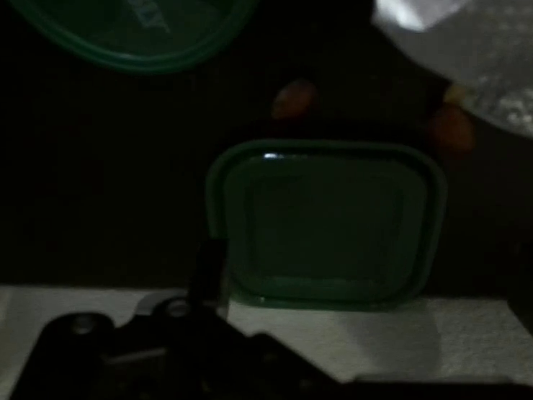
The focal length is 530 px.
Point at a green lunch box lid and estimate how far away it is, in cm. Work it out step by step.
Location: (327, 206)
Edges: (208, 220), (439, 228)
Apparent span = √((439 - 208)² + (228 - 220)²) = 231 px
True span ≈ 9.2 cm
Distance from the camera = focal length × true span / apparent span = 530 × 9.2 / 231 = 21.1 cm
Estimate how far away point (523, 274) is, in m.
0.153
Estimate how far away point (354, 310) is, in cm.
23.8
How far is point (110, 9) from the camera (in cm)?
16.3
